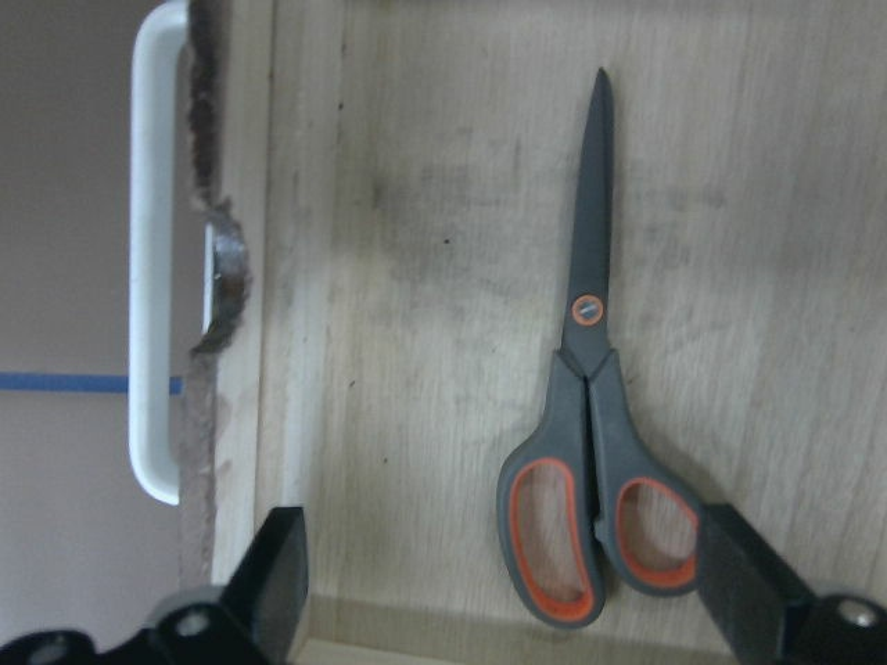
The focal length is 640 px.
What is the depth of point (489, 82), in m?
0.220
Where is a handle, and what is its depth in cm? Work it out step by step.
Position in the image: (556, 450)
Edge pixels: (498, 496), (592, 488)
Size in pixels = √((592 − 498)² + (496 − 488)²) = 94 px
True size ≈ 3.3 cm
Distance from the camera = focal length × true size ÷ size in pixels = 640 × 3.3 ÷ 94 = 22.5 cm
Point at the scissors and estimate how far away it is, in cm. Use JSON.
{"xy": [586, 444], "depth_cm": 22.1}
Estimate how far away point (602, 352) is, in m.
0.216
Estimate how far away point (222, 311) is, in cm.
18.5
